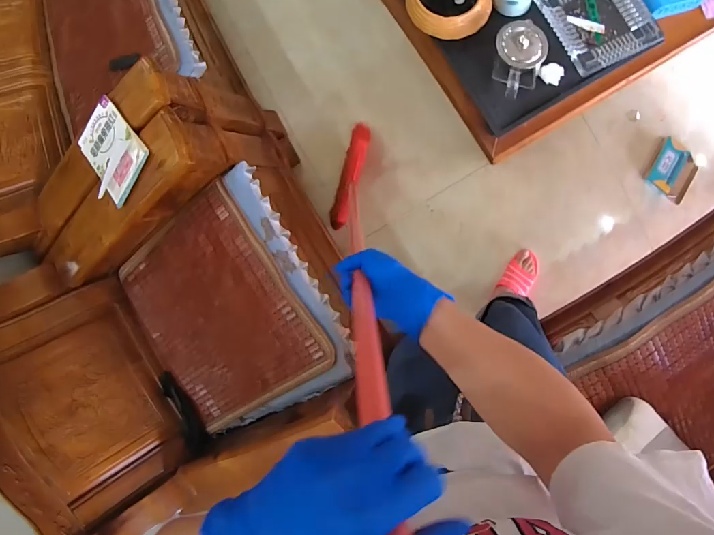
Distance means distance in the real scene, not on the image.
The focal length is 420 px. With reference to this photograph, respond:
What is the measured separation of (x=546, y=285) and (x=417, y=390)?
0.636 metres

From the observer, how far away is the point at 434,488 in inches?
7.51

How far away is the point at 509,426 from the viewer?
35.4 centimetres

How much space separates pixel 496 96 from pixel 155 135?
644 mm

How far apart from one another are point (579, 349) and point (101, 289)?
48.25 inches

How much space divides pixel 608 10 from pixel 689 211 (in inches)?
31.55

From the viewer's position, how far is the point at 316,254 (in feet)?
3.794

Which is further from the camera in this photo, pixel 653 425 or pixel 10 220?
pixel 10 220

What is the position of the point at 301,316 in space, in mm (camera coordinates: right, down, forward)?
(-122, 109, 921)

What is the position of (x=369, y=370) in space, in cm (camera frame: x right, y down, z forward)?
(0.9, 8.1, 32.4)

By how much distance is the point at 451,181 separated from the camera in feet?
3.893

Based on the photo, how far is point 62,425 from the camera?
2.651 feet

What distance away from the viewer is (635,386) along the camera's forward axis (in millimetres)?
730

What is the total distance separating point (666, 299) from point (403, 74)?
0.937 m

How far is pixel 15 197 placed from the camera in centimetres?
89.4

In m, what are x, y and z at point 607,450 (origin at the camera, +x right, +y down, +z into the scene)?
(0.180, 0.141, 0.250)

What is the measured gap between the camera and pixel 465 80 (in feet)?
2.050

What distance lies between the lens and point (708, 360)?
2.211ft

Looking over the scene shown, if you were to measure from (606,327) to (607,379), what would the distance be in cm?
11.3
